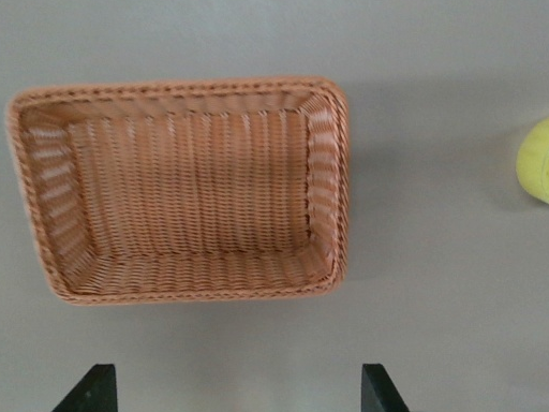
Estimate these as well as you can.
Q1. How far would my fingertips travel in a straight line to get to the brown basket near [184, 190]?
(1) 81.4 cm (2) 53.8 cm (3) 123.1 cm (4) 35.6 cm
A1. 4

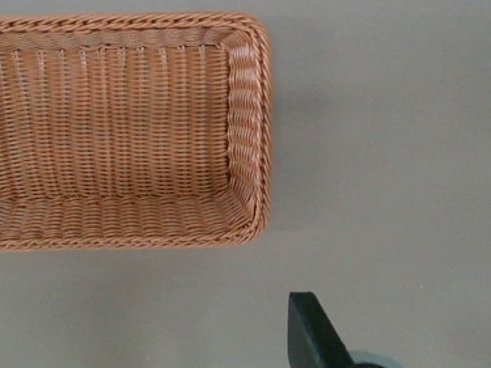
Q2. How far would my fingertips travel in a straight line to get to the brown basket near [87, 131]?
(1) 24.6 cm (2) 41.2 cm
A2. 2

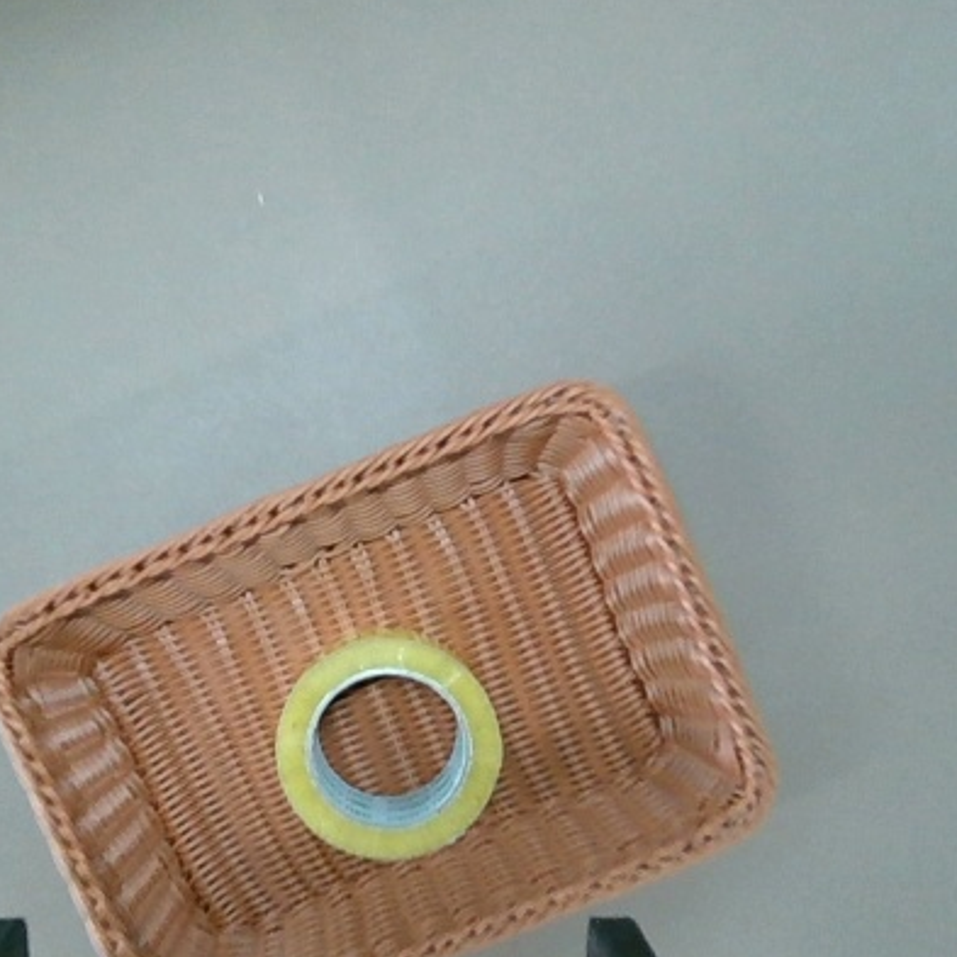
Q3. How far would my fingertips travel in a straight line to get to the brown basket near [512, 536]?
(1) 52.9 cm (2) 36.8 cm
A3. 2

